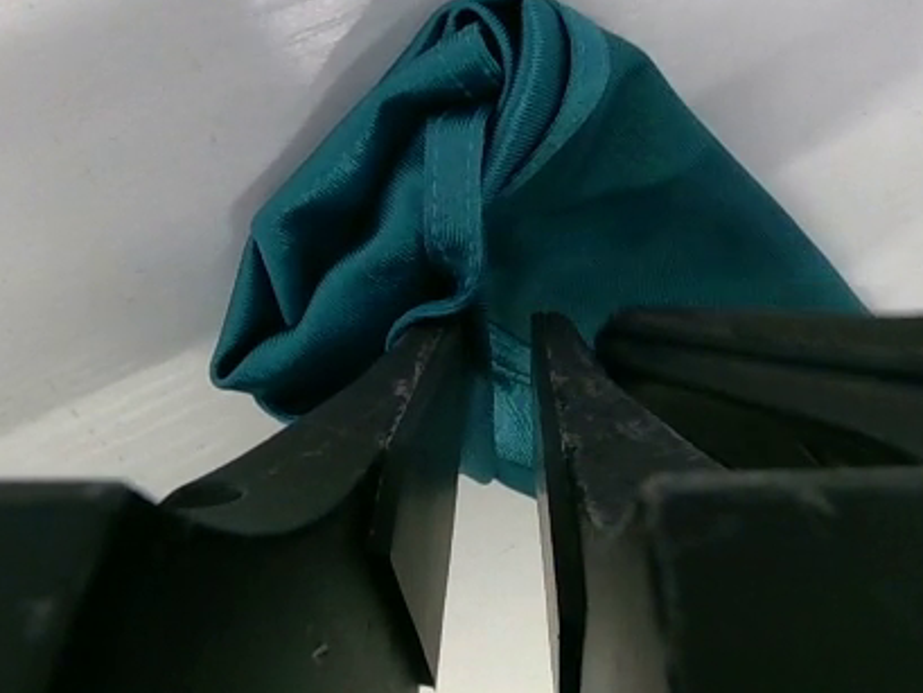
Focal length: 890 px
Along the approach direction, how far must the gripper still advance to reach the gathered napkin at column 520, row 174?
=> roughly 16 millimetres
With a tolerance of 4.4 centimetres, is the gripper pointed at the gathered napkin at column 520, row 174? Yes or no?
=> yes
